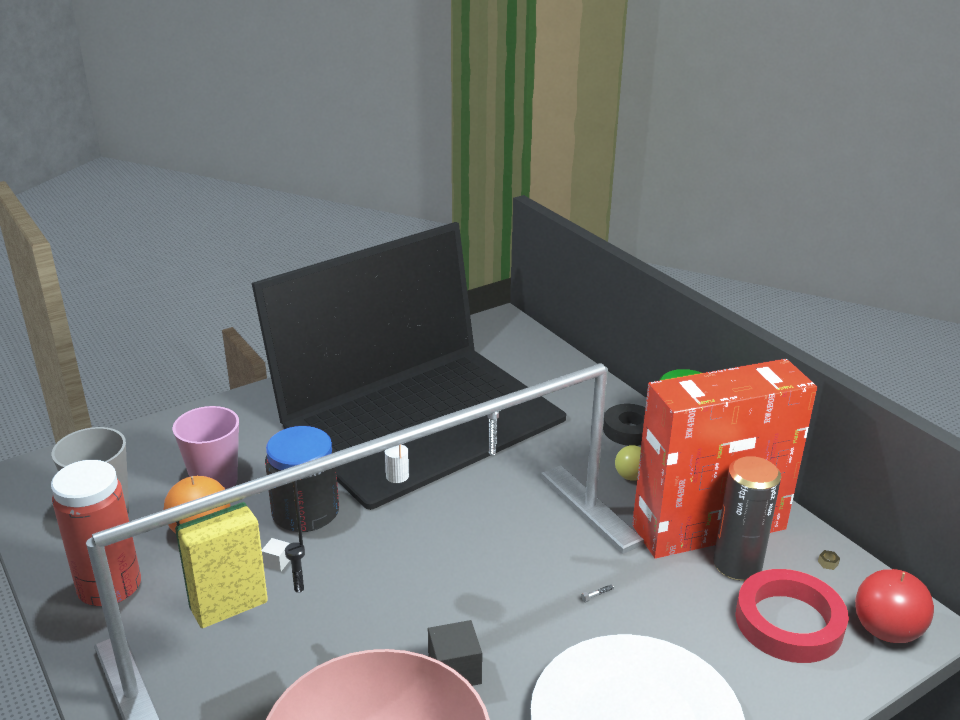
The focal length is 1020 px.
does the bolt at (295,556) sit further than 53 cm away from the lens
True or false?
true
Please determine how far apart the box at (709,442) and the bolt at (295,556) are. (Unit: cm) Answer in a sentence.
From the box at (709,442) to the bolt at (295,556) it is 44 cm.
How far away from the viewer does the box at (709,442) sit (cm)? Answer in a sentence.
Along the camera's viewing axis, the box at (709,442) is 107 cm out.
